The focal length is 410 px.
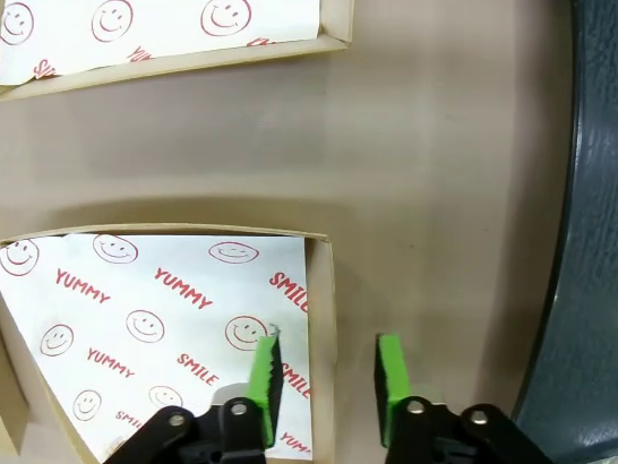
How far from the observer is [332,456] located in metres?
0.179

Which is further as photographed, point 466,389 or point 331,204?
point 466,389

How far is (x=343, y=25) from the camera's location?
0.127m

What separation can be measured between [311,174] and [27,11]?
0.449 feet

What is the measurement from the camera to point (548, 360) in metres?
0.158

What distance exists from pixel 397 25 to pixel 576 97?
0.071m

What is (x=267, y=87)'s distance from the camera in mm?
138

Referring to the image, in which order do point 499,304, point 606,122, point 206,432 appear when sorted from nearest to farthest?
1. point 206,432
2. point 606,122
3. point 499,304

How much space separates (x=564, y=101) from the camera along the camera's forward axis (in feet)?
0.427

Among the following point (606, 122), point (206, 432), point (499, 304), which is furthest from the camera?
point (499, 304)

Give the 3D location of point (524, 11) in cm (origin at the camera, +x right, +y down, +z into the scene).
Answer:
(7.8, -8.2, 12.1)

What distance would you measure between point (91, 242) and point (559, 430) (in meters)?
0.239

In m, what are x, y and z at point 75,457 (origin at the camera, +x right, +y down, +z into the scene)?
(-0.157, 0.148, 0.212)

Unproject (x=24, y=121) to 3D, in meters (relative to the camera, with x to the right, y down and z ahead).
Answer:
(-0.126, -0.050, 0.147)

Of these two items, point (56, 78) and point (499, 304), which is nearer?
point (56, 78)

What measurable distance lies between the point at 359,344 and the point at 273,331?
0.036 m

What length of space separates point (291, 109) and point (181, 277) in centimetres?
7.6

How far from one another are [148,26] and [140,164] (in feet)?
0.175

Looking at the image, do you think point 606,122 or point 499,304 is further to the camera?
point 499,304

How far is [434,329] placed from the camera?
163 mm

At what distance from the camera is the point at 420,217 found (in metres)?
0.149

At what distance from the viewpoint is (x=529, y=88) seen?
0.130 meters

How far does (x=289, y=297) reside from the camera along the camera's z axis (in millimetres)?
162
